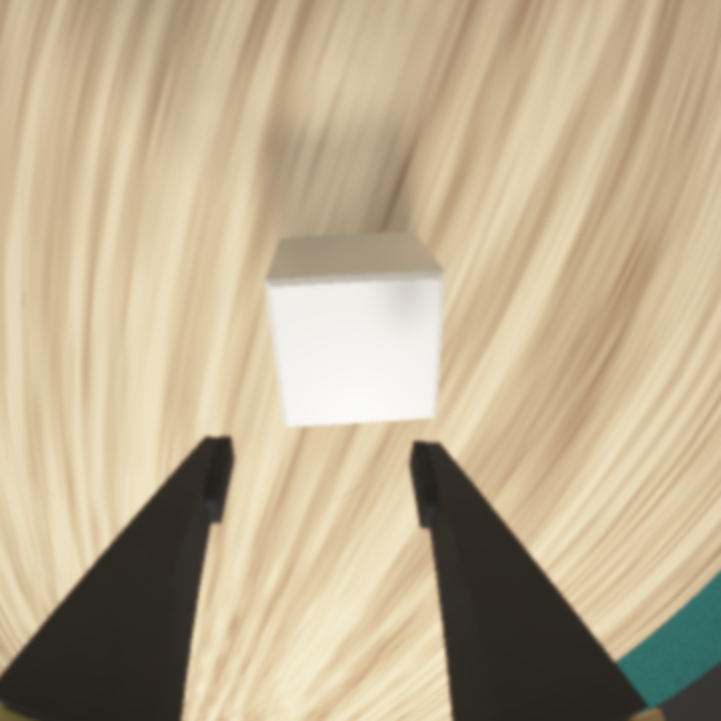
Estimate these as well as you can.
Question: Measure the straight-line distance from point <695, 360> to point <307, 49>.
1. 37.5 centimetres
2. 19.0 centimetres
Answer: 2. 19.0 centimetres

Question: In terms of distance to the camera, which is greater: point <540, 190> or the block at <356, 328>?
1. point <540, 190>
2. the block at <356, 328>
Answer: 1. point <540, 190>

Question: Tell me if point <19, 65> is nearer to the camera than 5 centimetres.
1. No
2. Yes
Answer: 1. No

Question: Camera-to-point <441, 651> range?
1. 55.8 centimetres
2. 27.0 centimetres
Answer: 2. 27.0 centimetres

Question: Depth to point <251, 356>, please.
1. 10.4 centimetres
2. 15.2 centimetres
Answer: 2. 15.2 centimetres

